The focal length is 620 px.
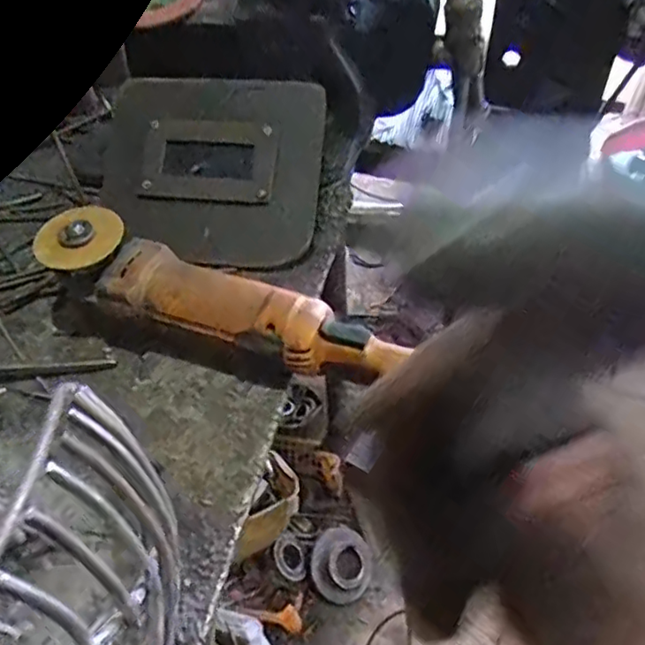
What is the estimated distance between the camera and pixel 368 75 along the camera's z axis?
616 millimetres

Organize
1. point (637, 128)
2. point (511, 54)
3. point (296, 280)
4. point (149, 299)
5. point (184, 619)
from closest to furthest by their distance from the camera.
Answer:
point (184, 619) < point (149, 299) < point (296, 280) < point (511, 54) < point (637, 128)

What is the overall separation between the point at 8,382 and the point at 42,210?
0.218 metres

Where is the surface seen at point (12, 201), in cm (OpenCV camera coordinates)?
(-33.4, -13.1, 67.1)

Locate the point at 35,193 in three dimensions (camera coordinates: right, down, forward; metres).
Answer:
(-0.312, -0.140, 0.676)

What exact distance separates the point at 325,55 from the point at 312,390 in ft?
1.095

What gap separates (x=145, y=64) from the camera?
660 mm

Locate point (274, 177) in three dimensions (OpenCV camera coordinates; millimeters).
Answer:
(-46, -138, 591)

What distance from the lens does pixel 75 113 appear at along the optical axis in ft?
2.433

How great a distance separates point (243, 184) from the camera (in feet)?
1.942

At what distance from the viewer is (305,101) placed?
1.933ft

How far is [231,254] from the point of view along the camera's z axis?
59.9 centimetres

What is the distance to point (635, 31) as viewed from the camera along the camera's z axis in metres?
1.040

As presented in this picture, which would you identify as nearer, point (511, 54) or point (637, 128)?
point (511, 54)

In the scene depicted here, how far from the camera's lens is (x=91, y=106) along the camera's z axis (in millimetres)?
750

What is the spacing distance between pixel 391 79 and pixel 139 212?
284mm

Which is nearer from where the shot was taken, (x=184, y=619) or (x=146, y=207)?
(x=184, y=619)

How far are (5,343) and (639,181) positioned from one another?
4.130 ft

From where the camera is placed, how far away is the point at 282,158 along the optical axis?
59.3 cm

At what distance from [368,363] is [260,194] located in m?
0.216

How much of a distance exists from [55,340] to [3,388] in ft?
0.195

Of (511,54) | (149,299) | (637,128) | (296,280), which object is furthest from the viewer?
(637,128)

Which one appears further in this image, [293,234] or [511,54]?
[511,54]
